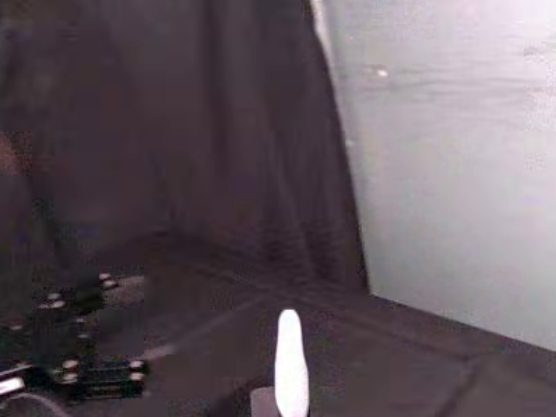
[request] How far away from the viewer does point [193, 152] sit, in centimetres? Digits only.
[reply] 88.1
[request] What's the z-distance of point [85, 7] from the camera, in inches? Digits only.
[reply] 30.0
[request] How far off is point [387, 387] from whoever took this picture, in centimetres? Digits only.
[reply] 45.0
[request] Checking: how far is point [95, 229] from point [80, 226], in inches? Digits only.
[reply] 1.0
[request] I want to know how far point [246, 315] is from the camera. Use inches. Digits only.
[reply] 23.4
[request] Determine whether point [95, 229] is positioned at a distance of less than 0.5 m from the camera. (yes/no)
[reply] No
